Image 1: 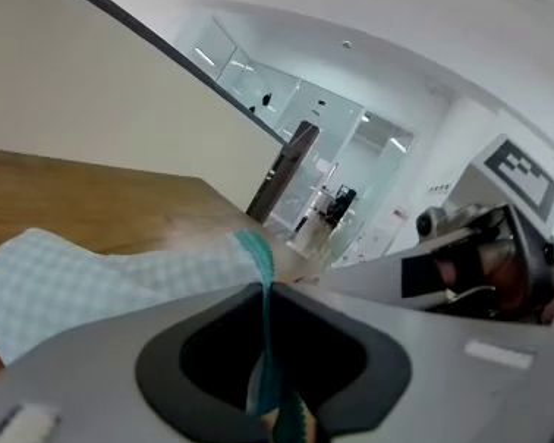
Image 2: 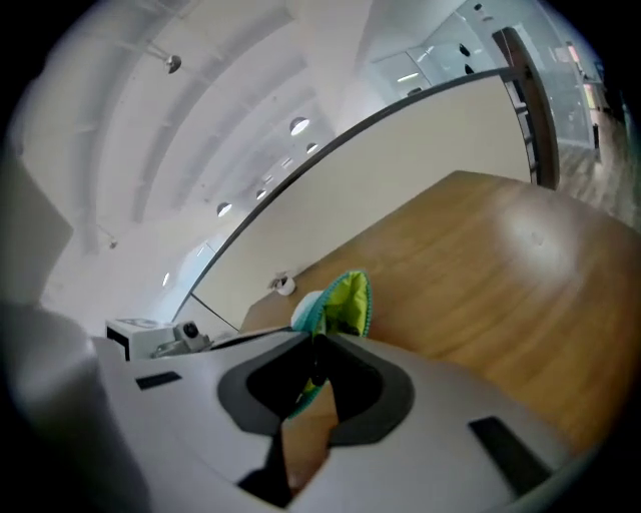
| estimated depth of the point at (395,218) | 0.41 meters |
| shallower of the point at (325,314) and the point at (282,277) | the point at (325,314) |
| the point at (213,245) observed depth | 4.53 meters |
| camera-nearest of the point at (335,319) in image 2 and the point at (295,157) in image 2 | the point at (335,319) in image 2 |
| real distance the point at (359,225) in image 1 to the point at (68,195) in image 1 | 3.79 meters |
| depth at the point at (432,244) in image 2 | 0.25 meters |
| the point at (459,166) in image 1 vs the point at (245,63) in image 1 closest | the point at (459,166) in image 1 |
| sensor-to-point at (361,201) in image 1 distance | 3.75 meters |
